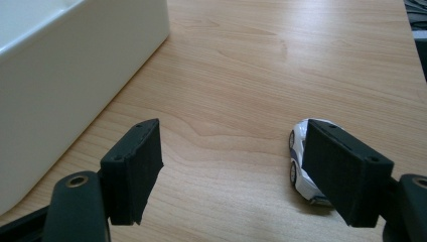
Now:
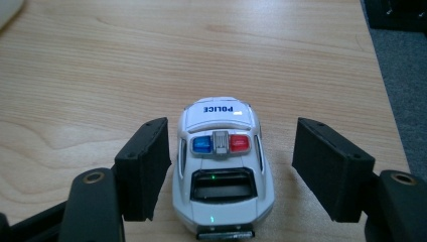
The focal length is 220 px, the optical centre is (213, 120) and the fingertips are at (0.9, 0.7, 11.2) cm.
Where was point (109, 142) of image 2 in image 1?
[237, 137]
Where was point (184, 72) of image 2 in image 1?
[286, 98]
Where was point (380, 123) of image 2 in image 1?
out of view
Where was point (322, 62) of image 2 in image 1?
[389, 106]
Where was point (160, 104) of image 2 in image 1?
[271, 118]
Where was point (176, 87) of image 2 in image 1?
[281, 108]
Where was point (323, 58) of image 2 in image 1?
[390, 104]
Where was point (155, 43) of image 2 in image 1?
[263, 75]
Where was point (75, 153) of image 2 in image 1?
[215, 140]
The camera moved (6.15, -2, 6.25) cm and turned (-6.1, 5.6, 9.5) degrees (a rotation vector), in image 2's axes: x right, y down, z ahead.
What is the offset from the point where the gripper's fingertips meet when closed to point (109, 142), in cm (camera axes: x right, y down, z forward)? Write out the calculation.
Match in image 1: (237, 137)
Lens distortion: small
Corrected for the turn = (237, 137) rotated by (6.1, -5.6, -9.5) degrees = (216, 111)
Parallax in x = 216 - 109 = 107 px
Pixels from centre = 216 - 213 = 3 px
Depth = (focal length * move right - pixels from centre * move ahead) / parallax = (220 * 6.15 - 3 * 6.25) / 107 = (1353 - 18.75) / 107 = 1334.25 / 107 = 12.5 cm
Right of the camera = (x - centre x) * depth / focal length = (109 - 213) * 12.5 / 220 = -5.9 cm
Down from the camera = (y - centre y) * depth / focal length = (142 - 120) * 12.5 / 220 = 1.2 cm
From the fingertips = (right, down, depth) - fingertips = (-5.9, 1.2, 12.5) - (0.9, 0.7, 11.2) = (-6.8, 0.5, 1.3) cm
Would closing now pinch that exact spot? no
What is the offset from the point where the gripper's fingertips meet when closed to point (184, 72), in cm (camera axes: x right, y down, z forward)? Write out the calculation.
Match in image 1: (286, 98)
Lens distortion: small
Corrected for the turn = (286, 98) rotated by (6.1, -5.6, -9.5) degrees = (258, 65)
Parallax in x = 258 - 184 = 74 px
Pixels from centre = 258 - 213 = 45 px
Depth = (focal length * move right - pixels from centre * move ahead) / parallax = (220 * 6.15 - 45 * 6.25) / 74 = (1353 - 281.25) / 74 = 1071.75 / 74 = 14.5 cm
Right of the camera = (x - centre x) * depth / focal length = (184 - 213) * 14.5 / 220 = -1.9 cm
Down from the camera = (y - centre y) * depth / focal length = (72 - 120) * 14.5 / 220 = -3.2 cm
From the fingertips = (right, down, depth) - fingertips = (-1.9, -3.2, 14.5) - (0.9, 0.7, 11.2) = (-2.8, -3.9, 3.3) cm
Would closing now pinch that exact spot? no
